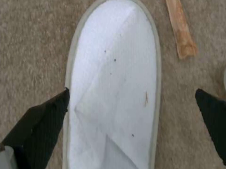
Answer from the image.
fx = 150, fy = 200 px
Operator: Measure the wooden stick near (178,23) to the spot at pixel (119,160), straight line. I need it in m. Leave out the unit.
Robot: 0.149
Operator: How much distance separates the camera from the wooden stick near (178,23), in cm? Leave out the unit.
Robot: 19.2
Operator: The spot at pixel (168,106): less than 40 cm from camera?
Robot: yes
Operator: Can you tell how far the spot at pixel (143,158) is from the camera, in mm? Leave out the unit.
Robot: 150
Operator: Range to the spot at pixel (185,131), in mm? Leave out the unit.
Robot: 168
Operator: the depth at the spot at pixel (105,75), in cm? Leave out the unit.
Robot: 15.0
